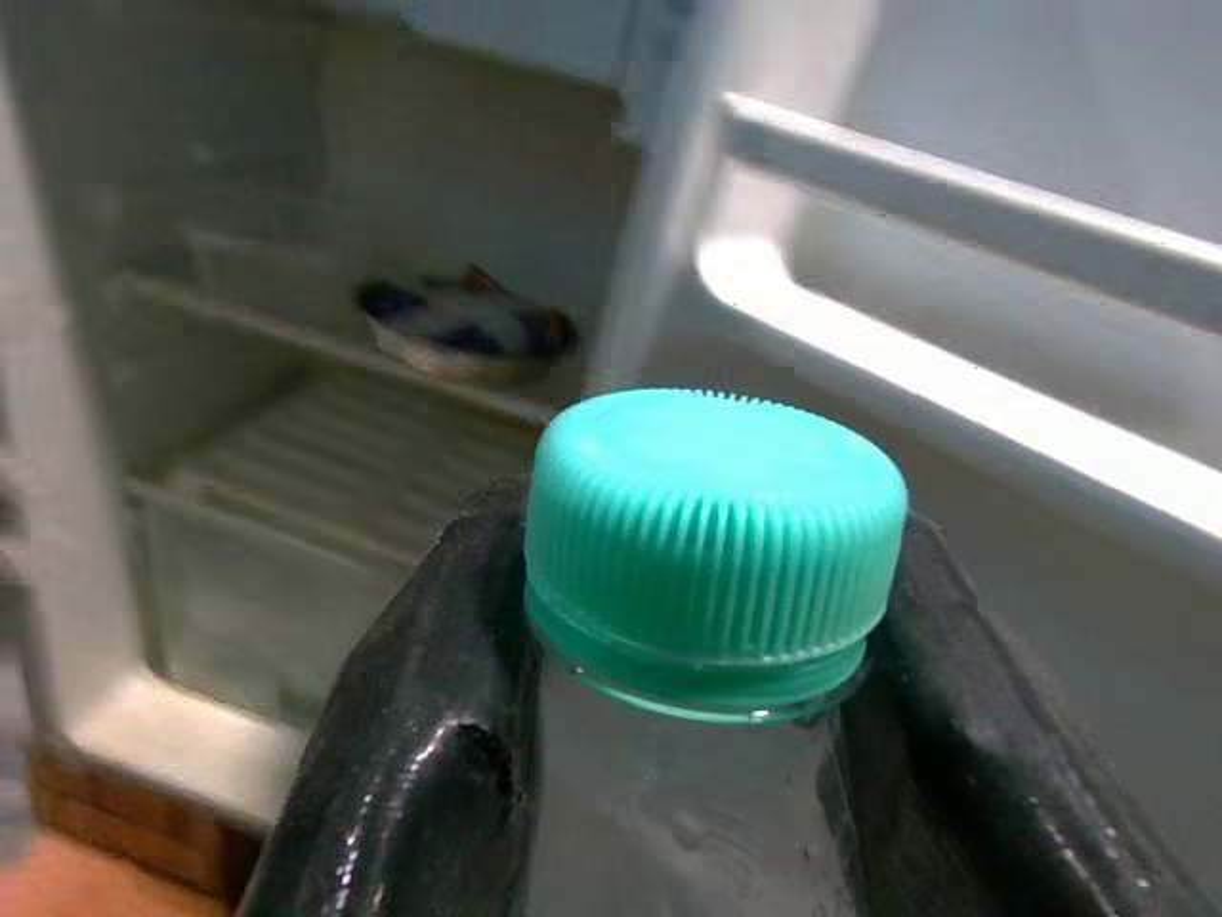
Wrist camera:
Operator: Would you need to add to the fridge near (927, 224)'s x-coordinate to reach the centre's x?
Robot: no
Operator: If you cut the photo in half but wanted to keep the fridge near (927, 224), which half would you keep, right or left?
Robot: right
